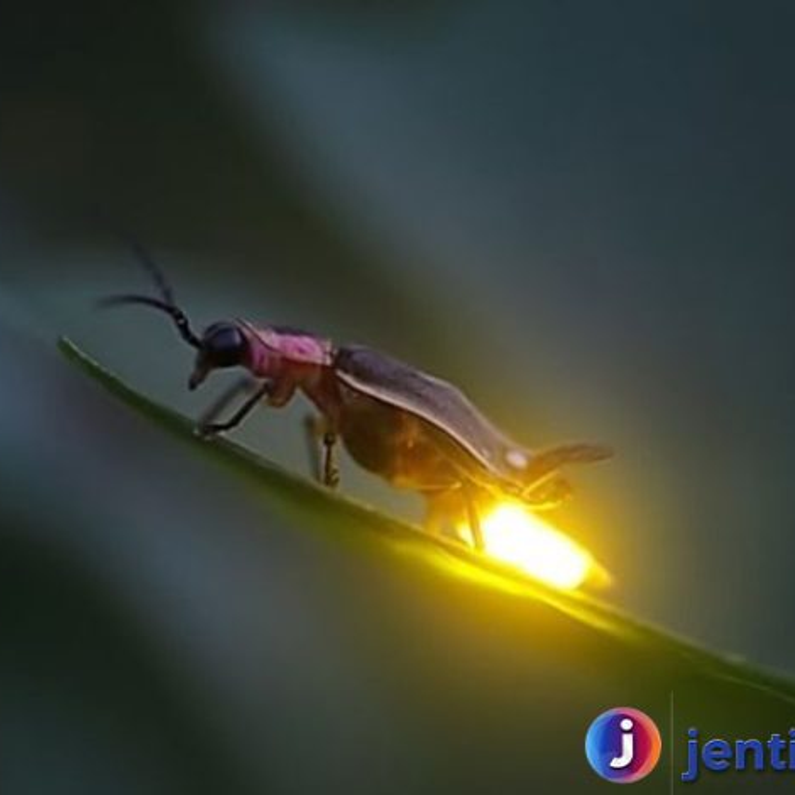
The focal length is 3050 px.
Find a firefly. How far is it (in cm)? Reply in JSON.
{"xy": [374, 413], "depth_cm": 8.9}
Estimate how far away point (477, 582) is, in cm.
6.5
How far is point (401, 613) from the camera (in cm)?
7.0
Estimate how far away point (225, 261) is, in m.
0.095
